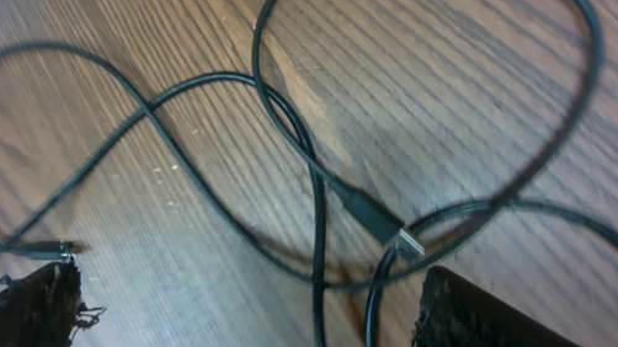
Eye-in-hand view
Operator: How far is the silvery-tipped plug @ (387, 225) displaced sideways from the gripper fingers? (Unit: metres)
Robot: 0.060 to the right
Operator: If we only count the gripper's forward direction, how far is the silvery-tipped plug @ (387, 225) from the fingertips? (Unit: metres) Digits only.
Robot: 0.077
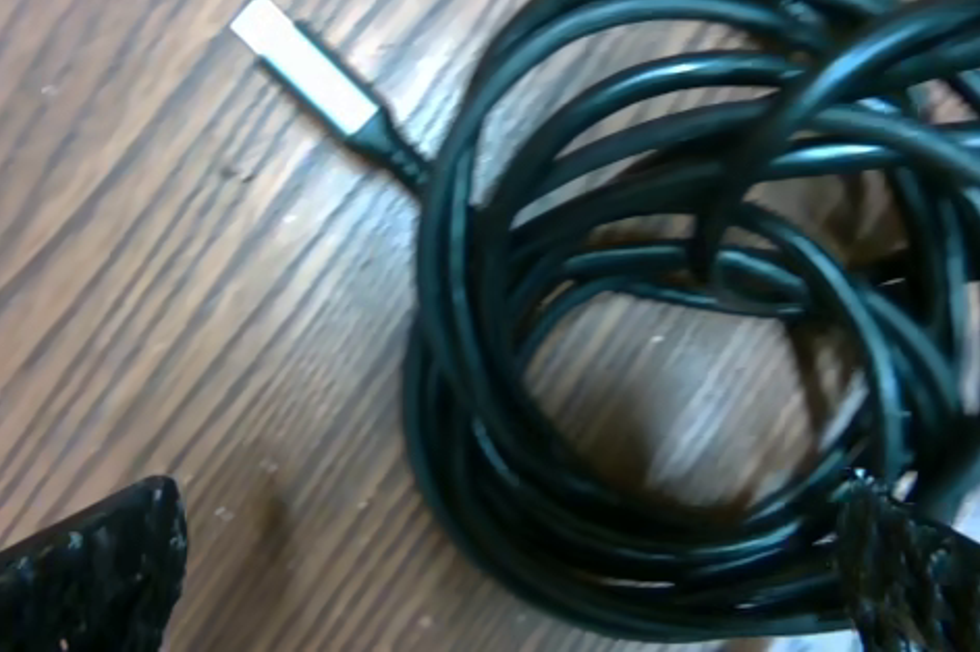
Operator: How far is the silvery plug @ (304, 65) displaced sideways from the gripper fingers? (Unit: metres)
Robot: 0.038 to the left
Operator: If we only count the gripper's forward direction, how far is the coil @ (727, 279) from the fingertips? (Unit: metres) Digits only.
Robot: 0.035
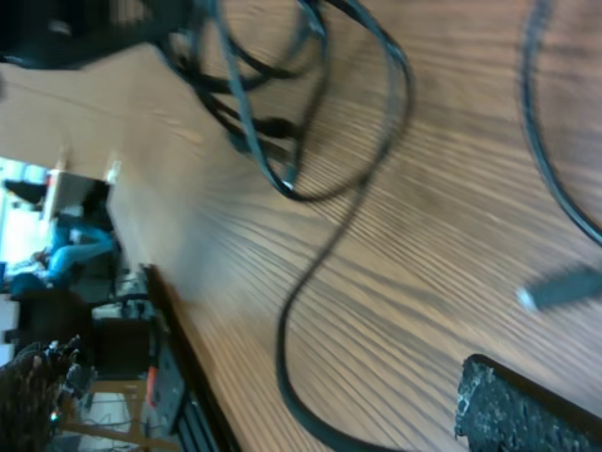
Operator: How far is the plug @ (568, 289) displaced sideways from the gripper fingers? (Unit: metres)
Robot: 0.119 to the right
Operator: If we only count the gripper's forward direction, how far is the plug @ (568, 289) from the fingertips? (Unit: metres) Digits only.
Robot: 0.063
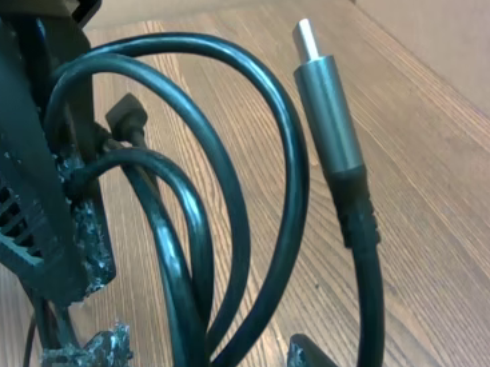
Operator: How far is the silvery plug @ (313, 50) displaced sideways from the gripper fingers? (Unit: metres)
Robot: 0.019 to the right
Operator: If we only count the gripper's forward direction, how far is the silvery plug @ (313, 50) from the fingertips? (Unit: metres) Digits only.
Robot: 0.013
